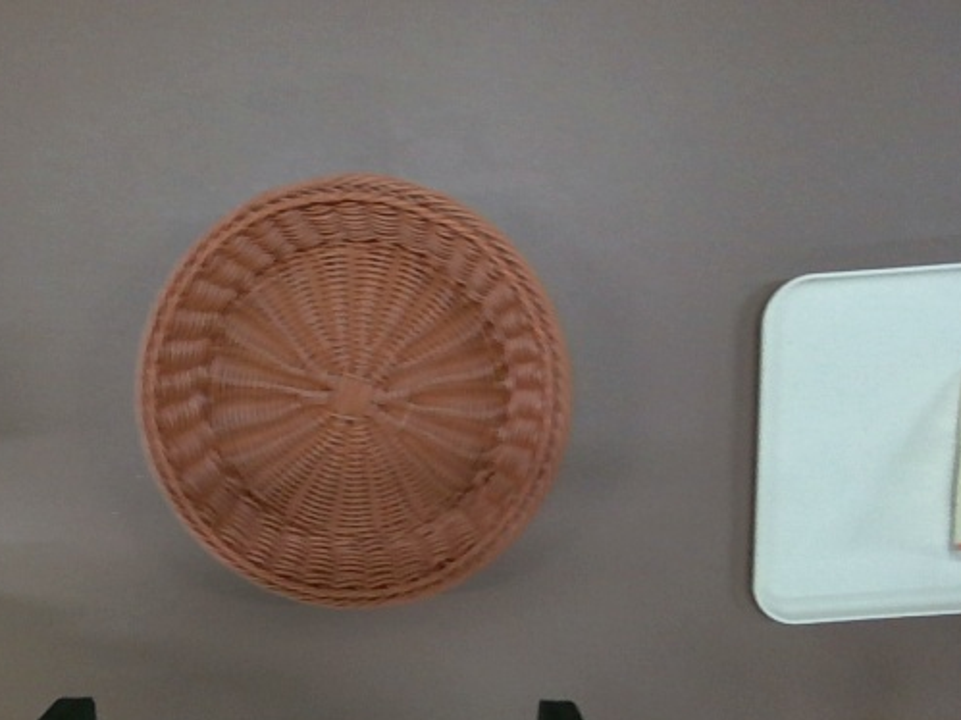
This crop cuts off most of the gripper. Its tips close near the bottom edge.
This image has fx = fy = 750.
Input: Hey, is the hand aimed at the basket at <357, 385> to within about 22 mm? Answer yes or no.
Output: no
